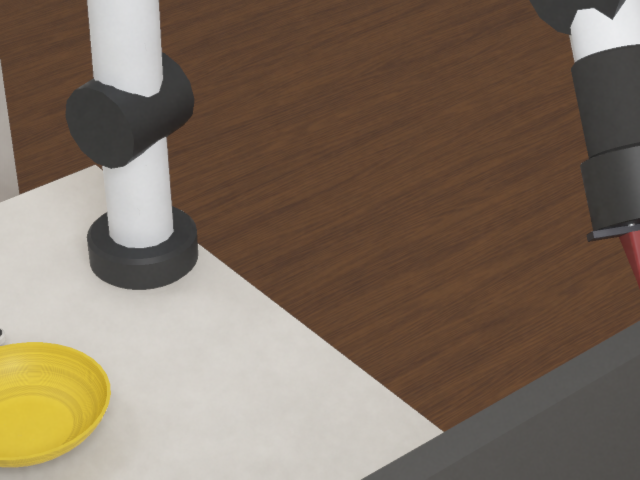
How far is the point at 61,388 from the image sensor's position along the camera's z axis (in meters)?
1.342

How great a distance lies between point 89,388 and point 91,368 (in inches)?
0.66

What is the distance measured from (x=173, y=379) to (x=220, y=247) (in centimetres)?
173.5

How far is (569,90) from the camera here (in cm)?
358.5

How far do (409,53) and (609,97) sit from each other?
2579 mm

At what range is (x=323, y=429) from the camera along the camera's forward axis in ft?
4.298

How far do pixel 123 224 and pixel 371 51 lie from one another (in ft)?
7.721

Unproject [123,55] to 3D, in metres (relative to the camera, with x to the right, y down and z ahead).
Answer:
(-0.166, -0.156, 1.352)

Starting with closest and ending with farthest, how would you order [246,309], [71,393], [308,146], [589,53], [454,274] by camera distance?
1. [589,53]
2. [71,393]
3. [246,309]
4. [454,274]
5. [308,146]

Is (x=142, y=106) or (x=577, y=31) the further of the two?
(x=142, y=106)

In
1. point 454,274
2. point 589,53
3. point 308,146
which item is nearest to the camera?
point 589,53

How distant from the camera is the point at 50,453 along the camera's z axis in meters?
1.241

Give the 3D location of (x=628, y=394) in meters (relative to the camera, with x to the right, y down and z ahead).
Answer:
(0.167, 0.084, 0.867)

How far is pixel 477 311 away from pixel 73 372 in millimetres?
1650

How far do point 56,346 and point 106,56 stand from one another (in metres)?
0.249

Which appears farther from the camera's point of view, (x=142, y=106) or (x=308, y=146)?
(x=308, y=146)

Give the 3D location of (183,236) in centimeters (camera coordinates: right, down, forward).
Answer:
(-12.6, -0.3, 148.1)

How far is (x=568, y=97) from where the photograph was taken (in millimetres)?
3560

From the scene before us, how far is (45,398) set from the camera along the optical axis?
1340mm

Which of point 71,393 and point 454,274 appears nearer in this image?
point 71,393

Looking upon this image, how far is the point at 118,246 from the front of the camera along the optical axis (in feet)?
4.818

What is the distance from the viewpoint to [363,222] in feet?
10.369

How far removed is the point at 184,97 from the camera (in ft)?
4.643
